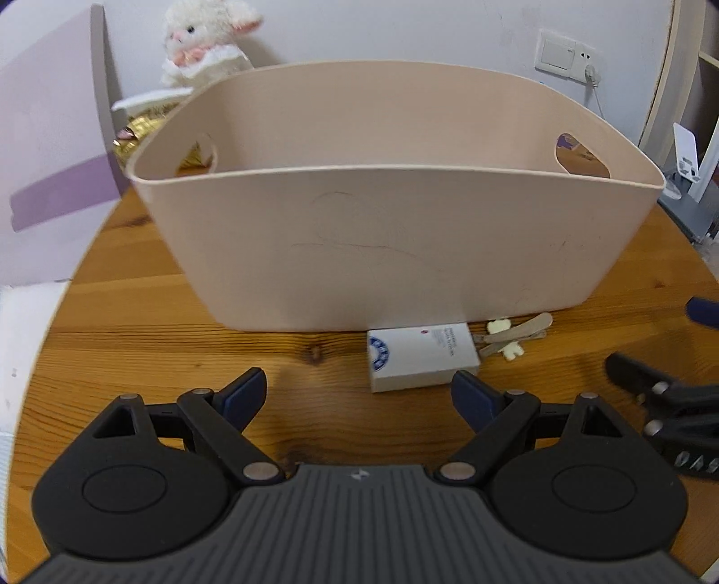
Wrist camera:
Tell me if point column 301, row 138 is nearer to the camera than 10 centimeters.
No.
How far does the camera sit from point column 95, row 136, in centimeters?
39.8
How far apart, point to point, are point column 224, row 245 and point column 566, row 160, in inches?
18.3
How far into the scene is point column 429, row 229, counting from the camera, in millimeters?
130
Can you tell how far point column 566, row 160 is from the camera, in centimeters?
38.8
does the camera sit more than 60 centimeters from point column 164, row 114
No.
